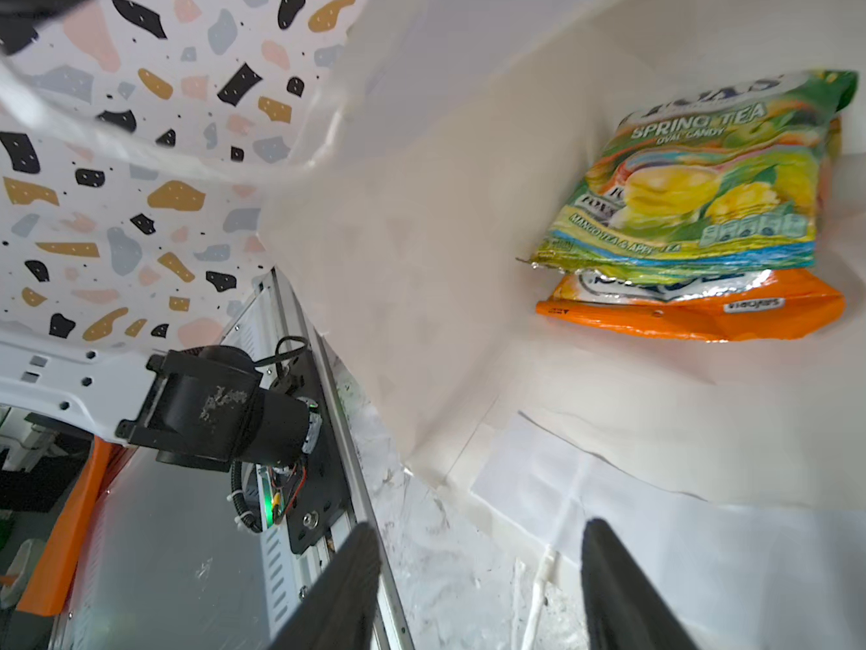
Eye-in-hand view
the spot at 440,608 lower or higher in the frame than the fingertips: Lower
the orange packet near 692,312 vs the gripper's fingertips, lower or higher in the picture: Higher
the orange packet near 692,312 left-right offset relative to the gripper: Right: 10.7 cm
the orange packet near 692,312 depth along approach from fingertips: 12.4 cm
